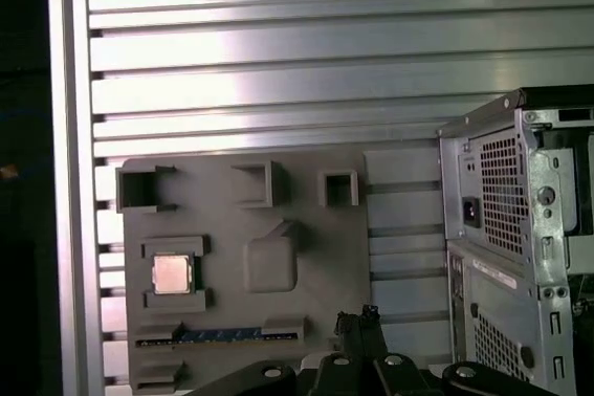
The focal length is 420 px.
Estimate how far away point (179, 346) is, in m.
0.35
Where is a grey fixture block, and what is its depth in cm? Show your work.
Location: (270, 263)
Edges: (243, 257), (295, 257)
Size in the image = 295 - 243 = 52 px
Real size ~ 3.0 cm
Depth = focal length * real size / size in the image = 420 * 3.0 / 52 = 24.2 cm
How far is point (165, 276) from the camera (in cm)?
35.6
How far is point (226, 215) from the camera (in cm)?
37.3
